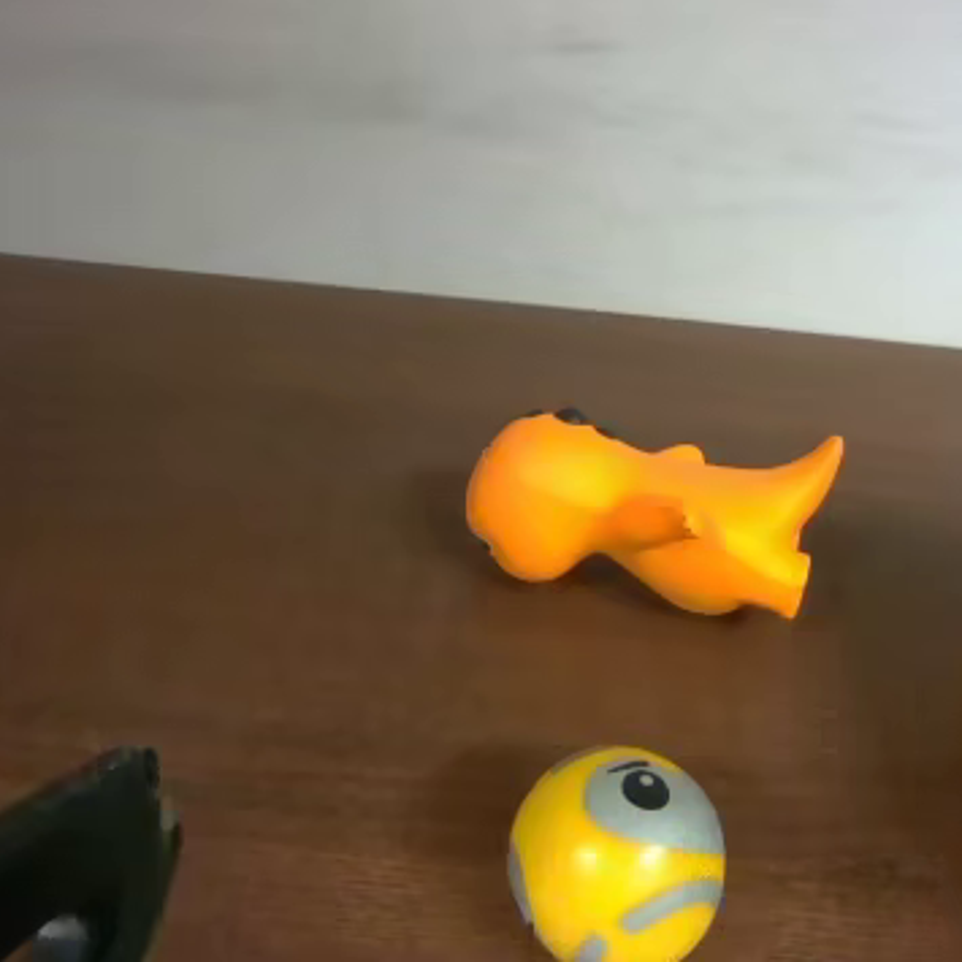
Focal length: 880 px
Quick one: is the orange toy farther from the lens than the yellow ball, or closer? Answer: Farther.
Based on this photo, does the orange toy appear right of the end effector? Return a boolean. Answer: True
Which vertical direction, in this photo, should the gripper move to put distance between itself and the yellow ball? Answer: Up.
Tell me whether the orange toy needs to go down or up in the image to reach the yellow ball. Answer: Down.
